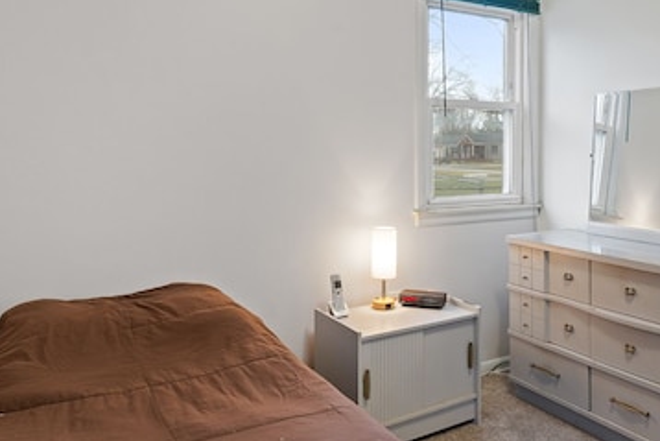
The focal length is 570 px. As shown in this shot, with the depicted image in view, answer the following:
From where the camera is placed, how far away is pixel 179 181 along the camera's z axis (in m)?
2.47

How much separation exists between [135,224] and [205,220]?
0.91 feet

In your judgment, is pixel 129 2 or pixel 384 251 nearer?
pixel 129 2

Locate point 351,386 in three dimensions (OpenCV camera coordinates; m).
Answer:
(0.10, 0.70, 2.51)

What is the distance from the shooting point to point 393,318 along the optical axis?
2.67 metres

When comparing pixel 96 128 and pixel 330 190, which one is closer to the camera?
pixel 96 128

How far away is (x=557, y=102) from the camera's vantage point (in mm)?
3254

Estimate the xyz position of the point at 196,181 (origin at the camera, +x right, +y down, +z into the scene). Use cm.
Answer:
(-56, -18, 251)

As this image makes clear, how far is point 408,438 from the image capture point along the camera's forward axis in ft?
8.57

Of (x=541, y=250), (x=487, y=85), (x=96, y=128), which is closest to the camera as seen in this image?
(x=96, y=128)

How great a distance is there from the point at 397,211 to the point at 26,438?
193 cm

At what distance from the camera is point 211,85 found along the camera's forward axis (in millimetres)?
2494

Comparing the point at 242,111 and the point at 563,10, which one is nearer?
the point at 242,111

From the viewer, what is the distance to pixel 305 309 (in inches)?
110

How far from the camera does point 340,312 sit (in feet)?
8.82

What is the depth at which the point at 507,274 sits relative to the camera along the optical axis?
128 inches

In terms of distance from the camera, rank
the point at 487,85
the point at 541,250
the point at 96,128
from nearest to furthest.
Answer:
the point at 96,128 < the point at 541,250 < the point at 487,85

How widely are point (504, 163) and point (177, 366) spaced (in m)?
2.31

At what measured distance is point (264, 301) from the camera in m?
2.70

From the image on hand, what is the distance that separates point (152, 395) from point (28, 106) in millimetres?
1197

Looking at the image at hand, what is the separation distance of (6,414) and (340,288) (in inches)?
55.4

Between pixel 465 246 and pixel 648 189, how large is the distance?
1024mm

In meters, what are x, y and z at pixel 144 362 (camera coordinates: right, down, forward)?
(-0.56, 0.43, 1.89)
